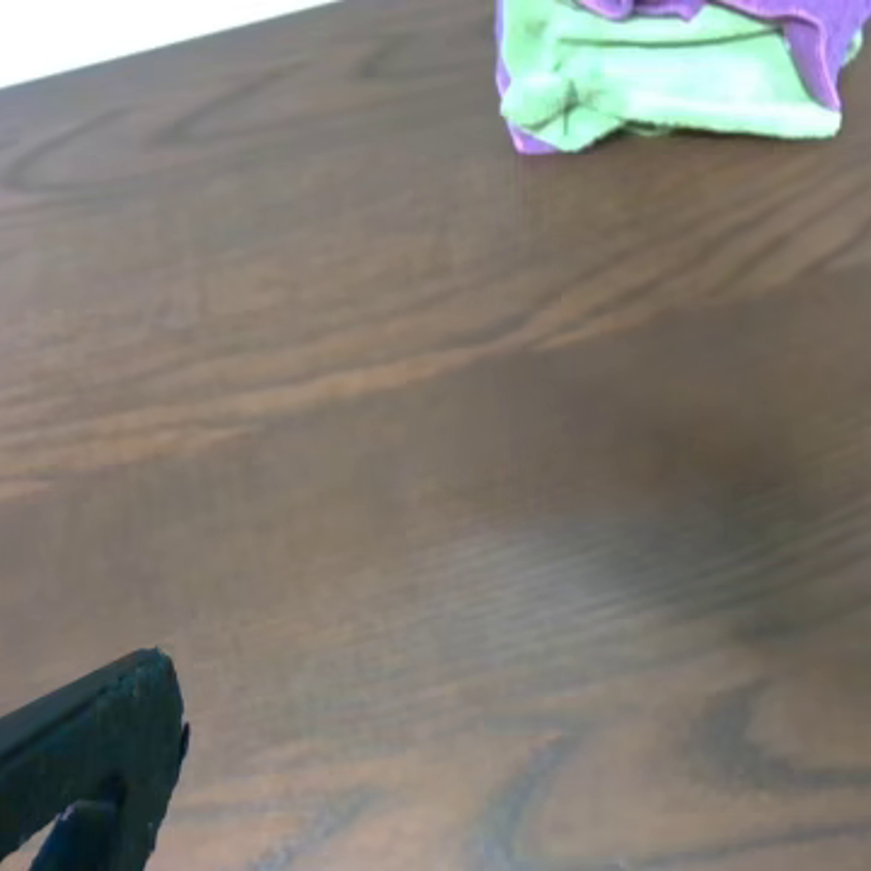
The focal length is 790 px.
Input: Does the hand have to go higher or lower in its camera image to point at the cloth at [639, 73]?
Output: up
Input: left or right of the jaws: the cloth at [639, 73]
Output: right
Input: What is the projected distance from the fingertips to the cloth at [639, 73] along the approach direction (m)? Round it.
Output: 0.38
